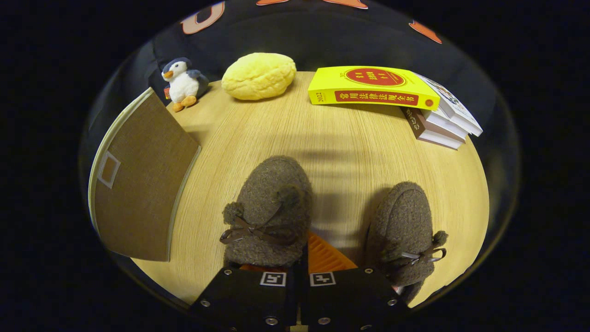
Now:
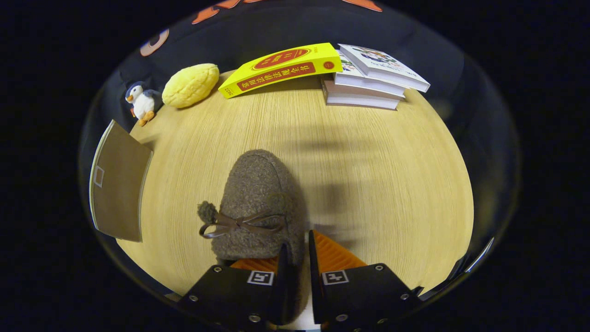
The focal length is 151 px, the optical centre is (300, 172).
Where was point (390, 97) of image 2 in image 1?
[457, 138]
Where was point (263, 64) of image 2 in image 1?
[359, 78]
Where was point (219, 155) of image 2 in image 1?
[326, 173]
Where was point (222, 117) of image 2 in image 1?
[317, 126]
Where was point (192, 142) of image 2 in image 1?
[276, 148]
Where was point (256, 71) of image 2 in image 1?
[358, 85]
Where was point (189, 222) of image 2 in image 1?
hidden
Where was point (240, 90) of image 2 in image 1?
[335, 100]
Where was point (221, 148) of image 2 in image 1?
[327, 165]
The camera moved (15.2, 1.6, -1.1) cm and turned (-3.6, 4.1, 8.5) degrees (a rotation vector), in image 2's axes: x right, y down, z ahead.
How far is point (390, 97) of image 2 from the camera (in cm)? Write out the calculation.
Match in image 1: (457, 138)
Lens distortion: too large to triangulate
Estimated depth: about 21.9 cm
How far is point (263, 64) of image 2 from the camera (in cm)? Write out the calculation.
Match in image 1: (359, 78)
Lens distortion: too large to triangulate
Estimated depth: about 23.9 cm
